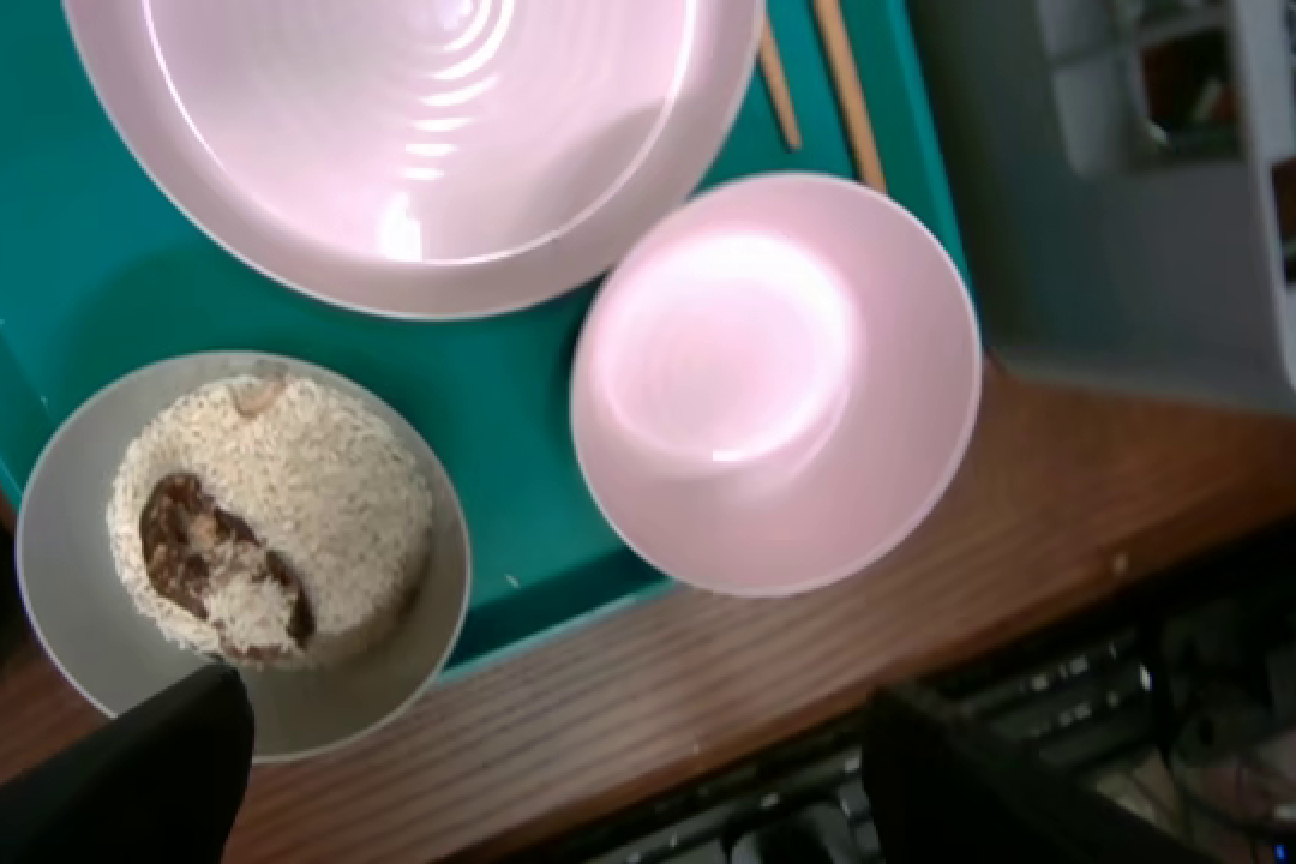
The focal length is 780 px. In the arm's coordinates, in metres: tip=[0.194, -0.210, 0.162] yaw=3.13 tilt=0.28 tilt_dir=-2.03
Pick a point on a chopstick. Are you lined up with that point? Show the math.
Chopstick: at (850, 92)
Going straight down, the gripper lands at: (495, 434)
Error right in the picture ≈ 0.112 m
Error up in the picture ≈ 0.109 m
Picture right, in the arm's axes = (cos(yaw), sin(yaw)) = (cos(3.13), sin(3.13)) = (-1.000, 0.012)
Picture up, in the arm's axes = (-sin(yaw), cos(yaw)) = (-0.012, -1.000)
Move = error right × picture right + error up × picture up = 0.112 × (-1.000, 0.012) + 0.109 × (-0.012, -1.000) = (-0.113, -0.108) m
Target = tip + move = (0.194, -0.210) + (-0.113, -0.108) = (0.081, -0.318) m
Length of the move = √((-0.113)² + (-0.108)²) = 0.156 m
Lined up (within 0.02 m)? 0.156 ≥ 0.02, so no
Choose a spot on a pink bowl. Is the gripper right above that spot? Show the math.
Pink bowl: at (776, 387)
Going straight down, the gripper lands at: (495, 434)
Error right in the picture ≈ 0.093 m
Error up in the picture ≈ 0.016 m
Picture right, in the arm's axes = (cos(yaw), sin(yaw)) = (cos(3.13), sin(3.13)) = (-1.000, 0.012)
Picture up, in the arm's axes = (-sin(yaw), cos(yaw)) = (-0.012, -1.000)
Move = error right × picture right + error up × picture up = 0.093 × (-1.000, 0.012) + 0.016 × (-0.012, -1.000) = (-0.093, -0.015) m
Target = tip + move = (0.194, -0.210) + (-0.093, -0.015) = (0.101, -0.225) m
Length of the move = √((-0.093)² + (-0.015)²) = 0.094 m
Lined up (within 0.02 m)? 0.094 ≥ 0.02, so no
